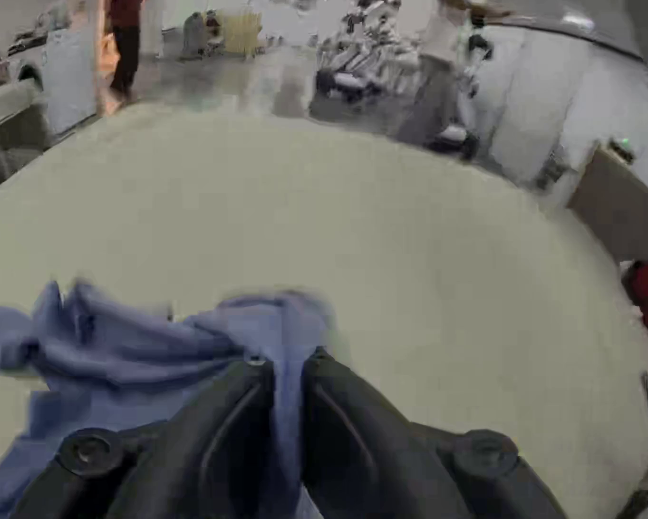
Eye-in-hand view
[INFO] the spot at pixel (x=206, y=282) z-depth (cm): 29.4
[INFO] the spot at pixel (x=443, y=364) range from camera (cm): 29.0
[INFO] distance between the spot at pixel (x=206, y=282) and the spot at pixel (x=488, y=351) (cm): 37.2
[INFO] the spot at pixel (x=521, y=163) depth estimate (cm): 242.5
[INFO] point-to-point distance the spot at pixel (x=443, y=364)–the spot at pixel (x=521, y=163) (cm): 321.8
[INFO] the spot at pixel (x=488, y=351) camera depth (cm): 31.4
